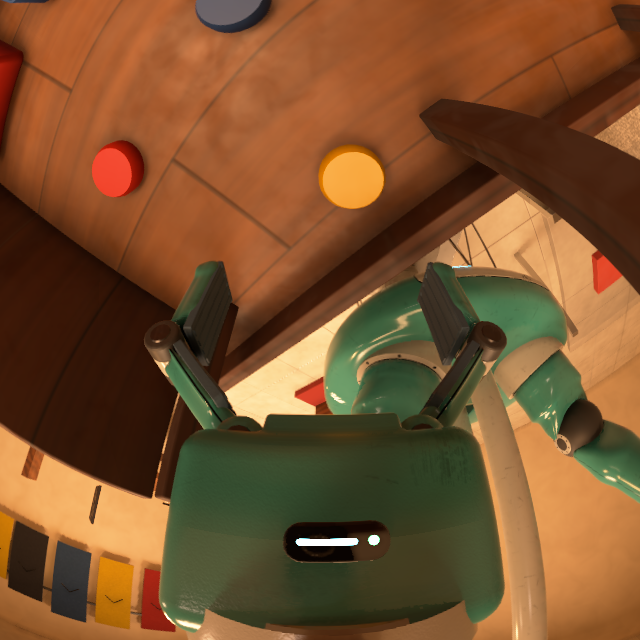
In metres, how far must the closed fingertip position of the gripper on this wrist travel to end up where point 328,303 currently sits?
0.101

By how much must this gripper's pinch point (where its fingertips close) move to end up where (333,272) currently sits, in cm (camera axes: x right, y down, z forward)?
(0.9, -2.2, 11.2)

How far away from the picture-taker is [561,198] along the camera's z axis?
2.46 inches

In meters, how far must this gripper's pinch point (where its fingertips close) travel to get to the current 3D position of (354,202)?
0.093

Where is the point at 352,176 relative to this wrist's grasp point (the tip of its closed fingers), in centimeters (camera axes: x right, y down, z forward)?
(2.0, -8.1, 4.6)

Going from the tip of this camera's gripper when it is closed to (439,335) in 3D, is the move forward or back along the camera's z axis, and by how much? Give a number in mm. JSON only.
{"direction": "back", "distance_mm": 21}

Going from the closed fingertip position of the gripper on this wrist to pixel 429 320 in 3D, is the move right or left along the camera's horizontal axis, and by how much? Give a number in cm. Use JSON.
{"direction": "right", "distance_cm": 4.8}

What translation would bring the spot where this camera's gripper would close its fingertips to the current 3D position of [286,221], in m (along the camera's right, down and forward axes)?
(-0.031, -0.062, 0.089)

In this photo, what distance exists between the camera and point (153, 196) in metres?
0.198

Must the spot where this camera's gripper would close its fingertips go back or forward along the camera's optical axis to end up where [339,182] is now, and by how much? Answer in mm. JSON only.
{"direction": "forward", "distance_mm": 50}

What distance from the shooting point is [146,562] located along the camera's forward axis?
2.345m

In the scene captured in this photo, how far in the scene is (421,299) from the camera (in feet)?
0.444

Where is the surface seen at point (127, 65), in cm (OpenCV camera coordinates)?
(-14.5, -19.1, 11.3)

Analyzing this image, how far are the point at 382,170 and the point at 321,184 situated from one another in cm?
4.5

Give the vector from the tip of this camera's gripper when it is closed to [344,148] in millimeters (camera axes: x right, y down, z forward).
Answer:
(14, -99, 36)

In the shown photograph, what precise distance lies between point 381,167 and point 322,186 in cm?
4.5

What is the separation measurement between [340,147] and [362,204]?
4.6 cm

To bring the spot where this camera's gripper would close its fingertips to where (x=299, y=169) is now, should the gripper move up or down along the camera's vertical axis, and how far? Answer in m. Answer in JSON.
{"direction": "up", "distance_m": 0.093}

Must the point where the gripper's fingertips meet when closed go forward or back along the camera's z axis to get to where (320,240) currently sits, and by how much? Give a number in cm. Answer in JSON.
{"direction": "forward", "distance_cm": 10.2}

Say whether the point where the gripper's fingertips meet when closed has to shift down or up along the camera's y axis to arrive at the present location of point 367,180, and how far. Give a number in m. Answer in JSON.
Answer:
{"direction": "up", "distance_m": 0.080}
